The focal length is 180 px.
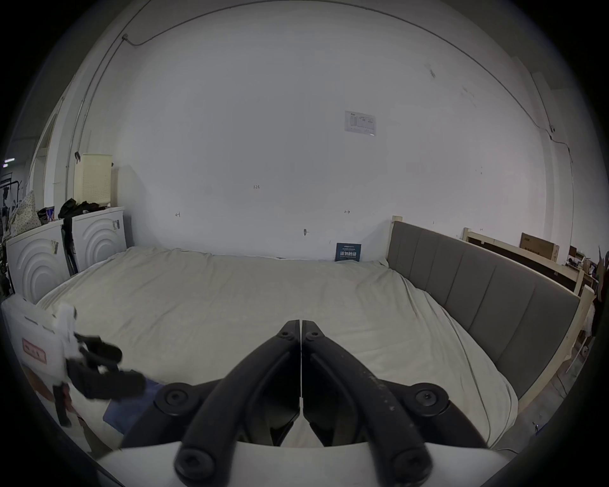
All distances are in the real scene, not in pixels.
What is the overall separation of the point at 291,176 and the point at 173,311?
0.98 meters

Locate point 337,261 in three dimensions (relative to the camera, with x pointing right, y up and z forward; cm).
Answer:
(21.9, -11.6, 116.8)

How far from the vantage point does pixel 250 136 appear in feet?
3.34

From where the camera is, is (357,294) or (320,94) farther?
(320,94)

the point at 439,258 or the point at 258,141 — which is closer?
the point at 439,258

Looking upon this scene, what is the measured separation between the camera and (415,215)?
3.838 feet

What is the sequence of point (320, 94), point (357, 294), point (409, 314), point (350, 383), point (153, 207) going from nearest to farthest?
1. point (350, 383)
2. point (409, 314)
3. point (357, 294)
4. point (320, 94)
5. point (153, 207)

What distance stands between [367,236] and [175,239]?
4.720 feet

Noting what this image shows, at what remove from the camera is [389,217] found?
1.17 m

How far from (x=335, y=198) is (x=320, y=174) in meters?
0.18

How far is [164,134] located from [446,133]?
7.484 feet

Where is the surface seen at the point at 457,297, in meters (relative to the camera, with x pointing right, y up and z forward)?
(0.547, -0.192, 0.471)

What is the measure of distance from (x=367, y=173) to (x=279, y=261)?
81.5cm

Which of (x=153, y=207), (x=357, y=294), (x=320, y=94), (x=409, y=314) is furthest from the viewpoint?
(x=153, y=207)

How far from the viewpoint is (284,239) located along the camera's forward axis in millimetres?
1192

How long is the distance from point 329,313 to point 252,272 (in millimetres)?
472

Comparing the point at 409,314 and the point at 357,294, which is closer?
the point at 409,314

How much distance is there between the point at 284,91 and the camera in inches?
36.71

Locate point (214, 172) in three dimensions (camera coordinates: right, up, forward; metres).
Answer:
(-0.611, 0.487, 1.070)

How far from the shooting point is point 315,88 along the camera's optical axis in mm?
931

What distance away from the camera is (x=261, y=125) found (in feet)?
3.28

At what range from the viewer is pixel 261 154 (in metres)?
1.05

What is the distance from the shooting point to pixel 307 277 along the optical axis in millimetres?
884
